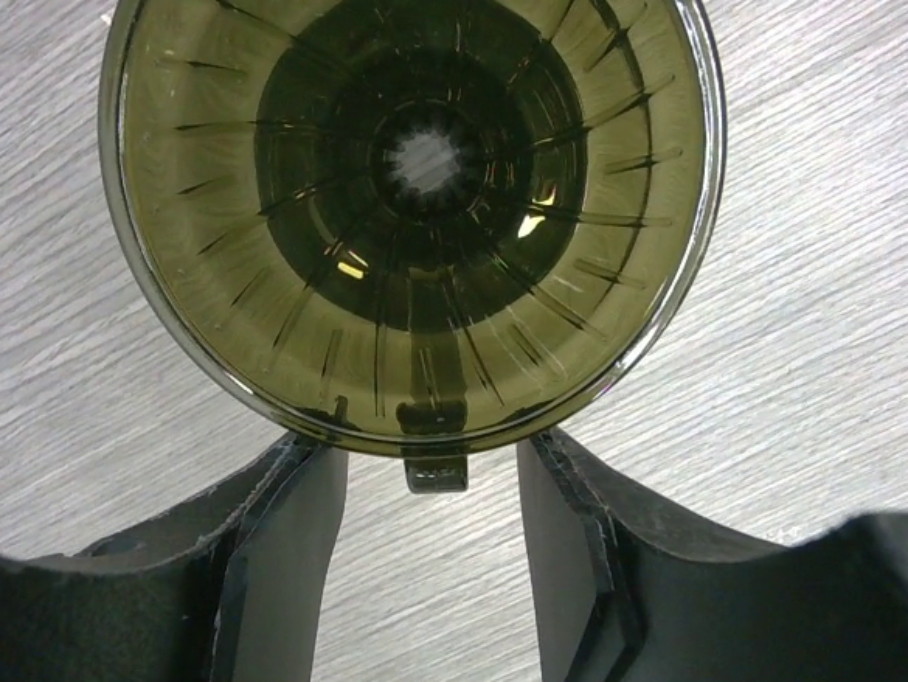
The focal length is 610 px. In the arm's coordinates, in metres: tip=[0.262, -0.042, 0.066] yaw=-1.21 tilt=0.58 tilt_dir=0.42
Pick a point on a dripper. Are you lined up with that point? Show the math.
Dripper: at (410, 199)
Spot straight below the gripper: (431, 432)
Offset right in the picture ≈ -0.008 m
Offset up in the picture ≈ 0.052 m
Picture right, in the arm's axes = (cos(yaw), sin(yaw)) = (cos(-1.21), sin(-1.21)) = (0.353, -0.936)
Picture up, in the arm's axes = (-sin(yaw), cos(yaw)) = (0.936, 0.353)
Move = offset right * picture right + offset up * picture up = -0.008 * (0.353, -0.936) + 0.052 * (0.936, 0.353) = (0.046, 0.026) m
Target = tip + move = (0.262, -0.042) + (0.046, 0.026) = (0.308, -0.016) m
Distance to move = sqrt(0.046^2 + 0.026^2) = 0.053 m
Lined up (within 0.02 m)? 0.053 >= 0.02, so no
